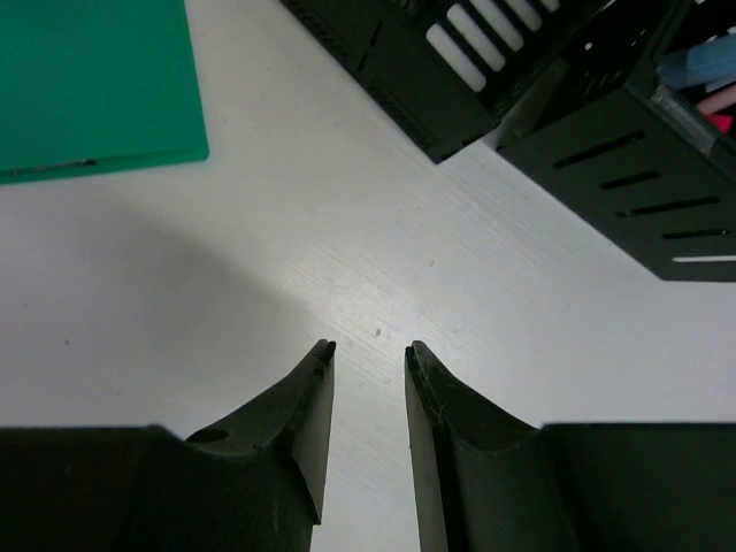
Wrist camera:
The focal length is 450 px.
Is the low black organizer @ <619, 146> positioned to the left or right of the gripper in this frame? right
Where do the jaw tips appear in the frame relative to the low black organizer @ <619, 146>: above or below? below
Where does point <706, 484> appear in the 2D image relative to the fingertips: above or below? below
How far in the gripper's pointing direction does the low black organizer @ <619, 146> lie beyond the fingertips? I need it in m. 0.145 metres
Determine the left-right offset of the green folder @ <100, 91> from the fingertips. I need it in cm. left 16.2 centimetres
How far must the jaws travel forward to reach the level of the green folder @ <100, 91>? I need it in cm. 18.6 centimetres
